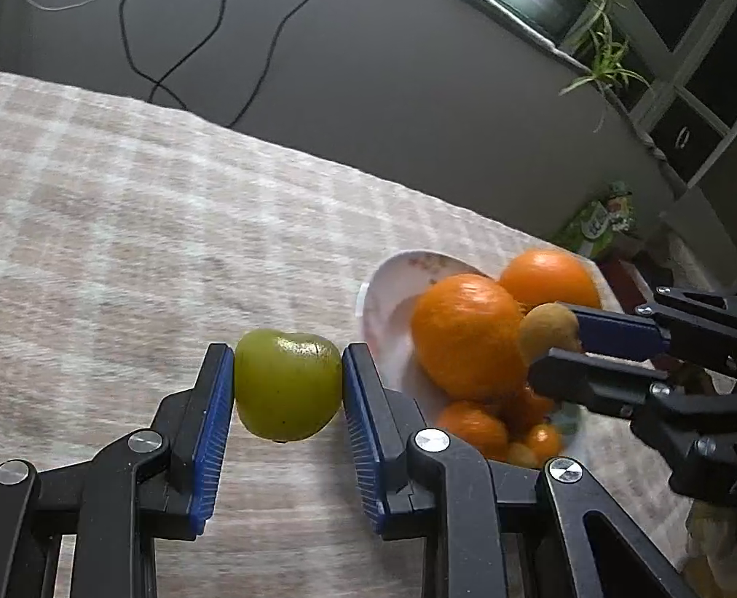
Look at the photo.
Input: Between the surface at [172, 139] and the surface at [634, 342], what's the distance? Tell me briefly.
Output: About 28.6 centimetres apart.
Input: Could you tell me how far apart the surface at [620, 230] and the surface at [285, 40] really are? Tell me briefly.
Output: Straight line: 81.1 centimetres.
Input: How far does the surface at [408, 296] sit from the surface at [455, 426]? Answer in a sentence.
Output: It comes to 8.9 centimetres.
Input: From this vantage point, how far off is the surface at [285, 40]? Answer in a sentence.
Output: The surface at [285, 40] sits about 49.3 centimetres away.
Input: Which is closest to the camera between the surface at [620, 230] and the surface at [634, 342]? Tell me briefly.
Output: Closer: the surface at [634, 342]
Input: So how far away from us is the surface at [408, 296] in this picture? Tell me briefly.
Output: Approximately 26.4 centimetres.
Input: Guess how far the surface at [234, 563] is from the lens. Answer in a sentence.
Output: It's 13.9 centimetres away.
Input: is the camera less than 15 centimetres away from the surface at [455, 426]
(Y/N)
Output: N
